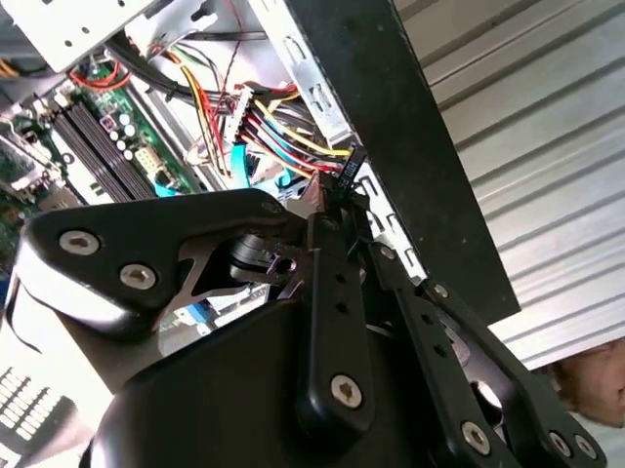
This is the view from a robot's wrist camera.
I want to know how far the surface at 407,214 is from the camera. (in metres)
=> About 0.184 metres from the camera.
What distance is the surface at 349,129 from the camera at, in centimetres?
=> 17.2 centimetres from the camera.
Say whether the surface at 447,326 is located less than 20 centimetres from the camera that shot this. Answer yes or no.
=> Yes.
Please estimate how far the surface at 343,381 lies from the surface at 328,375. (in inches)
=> Roughly 0.1 inches in a straight line.
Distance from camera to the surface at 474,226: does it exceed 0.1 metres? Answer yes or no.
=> Yes.
